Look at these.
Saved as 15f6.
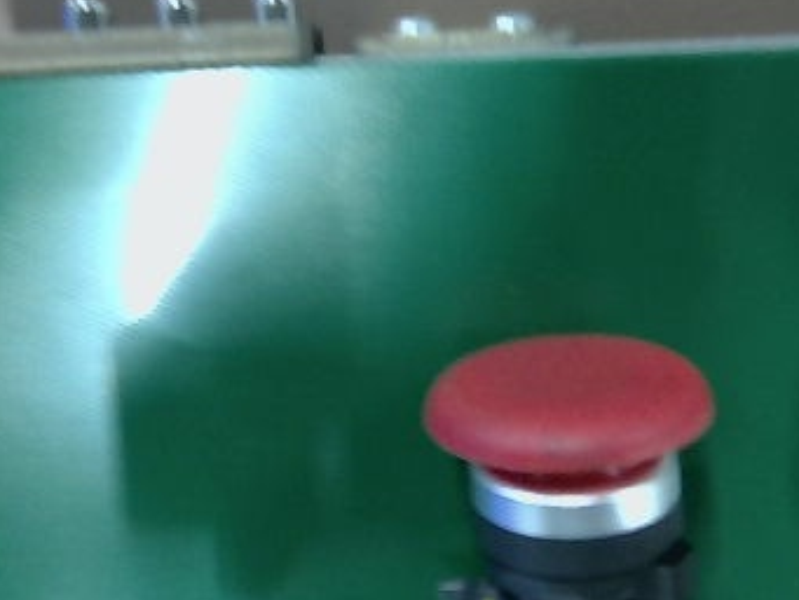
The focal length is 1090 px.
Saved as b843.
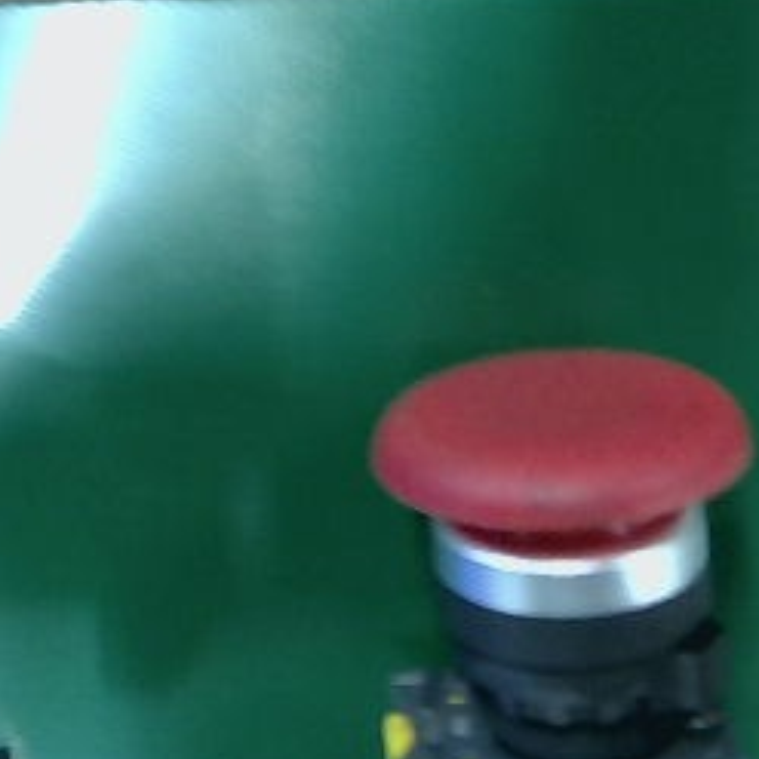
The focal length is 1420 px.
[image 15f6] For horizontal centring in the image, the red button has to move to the left.
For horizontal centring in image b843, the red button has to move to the left.
